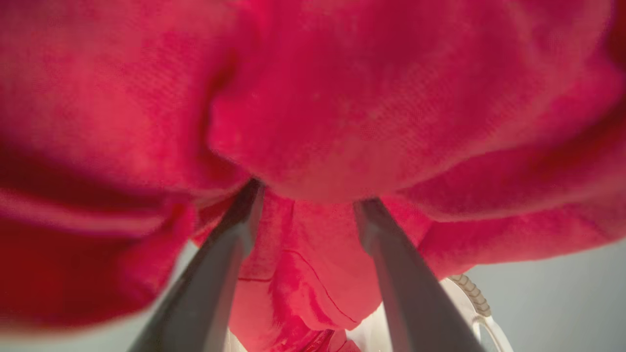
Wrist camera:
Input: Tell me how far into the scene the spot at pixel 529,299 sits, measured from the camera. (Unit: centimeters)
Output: The depth is 38.0 centimeters.
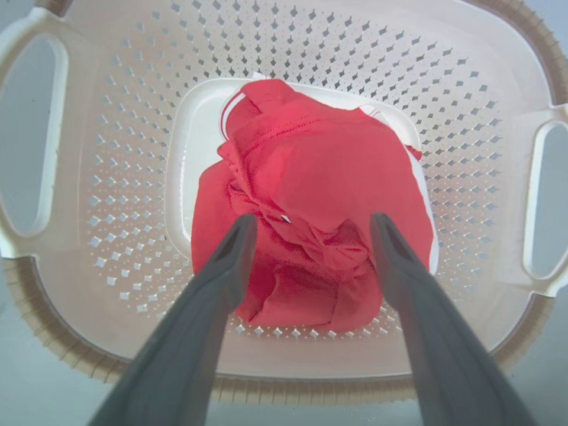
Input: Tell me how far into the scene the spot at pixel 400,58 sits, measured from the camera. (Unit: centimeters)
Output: The depth is 21.7 centimeters.
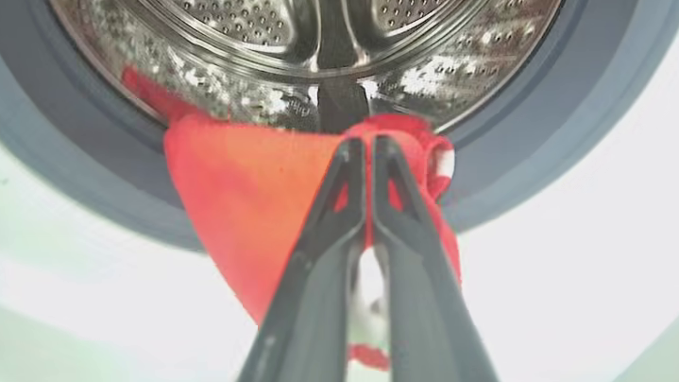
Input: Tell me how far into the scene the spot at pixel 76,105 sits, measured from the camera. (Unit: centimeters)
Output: The depth is 26.3 centimeters.
